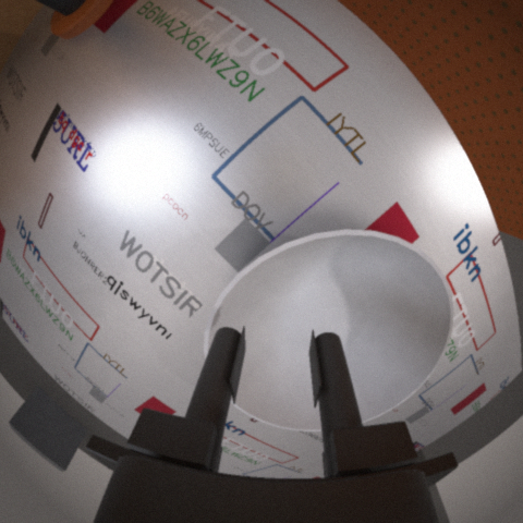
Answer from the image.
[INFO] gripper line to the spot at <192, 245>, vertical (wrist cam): 0.014m up
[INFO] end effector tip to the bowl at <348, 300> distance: 0.114m
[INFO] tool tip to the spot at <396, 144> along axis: 0.102m
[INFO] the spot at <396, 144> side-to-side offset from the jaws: 0.091m right
